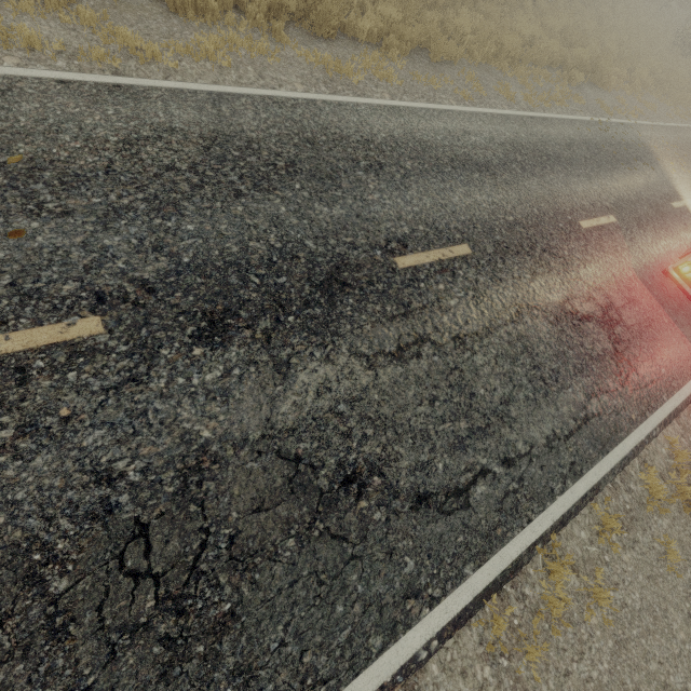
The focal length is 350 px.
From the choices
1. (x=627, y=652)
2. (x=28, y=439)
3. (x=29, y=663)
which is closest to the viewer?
(x=29, y=663)

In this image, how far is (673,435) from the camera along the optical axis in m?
5.71

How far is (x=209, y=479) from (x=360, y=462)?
55.1 inches

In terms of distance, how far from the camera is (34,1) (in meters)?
4.81

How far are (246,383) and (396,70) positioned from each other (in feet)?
27.1

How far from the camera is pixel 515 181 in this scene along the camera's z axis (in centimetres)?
700

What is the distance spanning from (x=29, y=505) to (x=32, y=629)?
2.52 feet

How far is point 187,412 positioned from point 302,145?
4298mm

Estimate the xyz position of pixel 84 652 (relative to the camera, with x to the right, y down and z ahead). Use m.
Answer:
(-1.72, 2.03, 2.28)

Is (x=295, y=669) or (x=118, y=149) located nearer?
(x=295, y=669)

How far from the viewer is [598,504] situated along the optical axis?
4539mm

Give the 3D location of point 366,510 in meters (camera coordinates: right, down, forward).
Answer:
(0.20, 1.57, 3.30)

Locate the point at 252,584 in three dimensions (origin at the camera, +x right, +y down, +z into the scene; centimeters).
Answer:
(-74, 191, 275)

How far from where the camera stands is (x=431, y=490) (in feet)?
11.9

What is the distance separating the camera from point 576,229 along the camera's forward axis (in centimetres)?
700

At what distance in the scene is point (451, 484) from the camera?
374 centimetres

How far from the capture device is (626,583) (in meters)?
4.24

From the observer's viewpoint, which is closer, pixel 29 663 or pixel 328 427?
pixel 29 663

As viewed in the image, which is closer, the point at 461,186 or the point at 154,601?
the point at 154,601

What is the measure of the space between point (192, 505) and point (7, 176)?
146 inches

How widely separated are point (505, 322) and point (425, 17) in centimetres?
925

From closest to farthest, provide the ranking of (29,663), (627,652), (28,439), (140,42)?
(29,663)
(28,439)
(627,652)
(140,42)

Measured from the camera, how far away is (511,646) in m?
3.45
